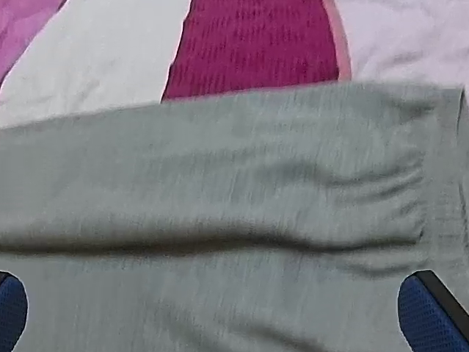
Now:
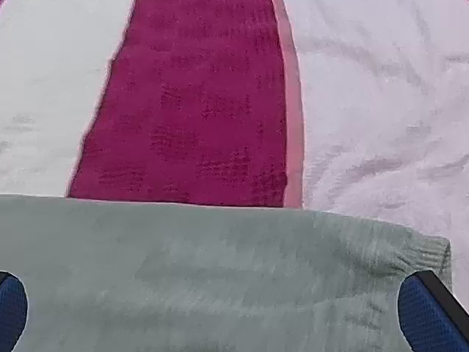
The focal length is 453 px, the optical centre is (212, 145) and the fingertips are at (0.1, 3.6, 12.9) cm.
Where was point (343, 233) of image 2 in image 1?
[386, 88]
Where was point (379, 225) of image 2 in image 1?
[411, 83]
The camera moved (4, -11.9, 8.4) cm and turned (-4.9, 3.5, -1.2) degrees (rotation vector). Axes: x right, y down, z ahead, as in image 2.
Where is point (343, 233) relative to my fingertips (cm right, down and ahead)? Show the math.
In image 1: (386, 88)
Lens distortion: noticeable, but triangulation still works here
Corrected for the turn = (386, 88) rotated by (4.9, -3.5, 1.2) degrees = (359, 53)
Disparity in y = 53 - 233 = -180 px
Pixels from centre = 53 - 145 = -92 px
Depth = (focal length · move down - pixels from centre · move ahead) / disparity = (453 · (-11.9) - (-92) · 8.4) / (-180) = (-5390.7 - (-772.8)) / (-180) = -4617.9 / (-180) = 25.7 cm
Right of the camera ≈ 7.8 cm
Down from the camera ≈ 5.2 cm
From the fingertips = (right, down, depth) - fingertips = (7.8, 5.2, 25.7) - (0.1, 3.6, 12.9) = (7.7, 1.6, 12.8) cm
Would the fingertips close on that exact spot? no
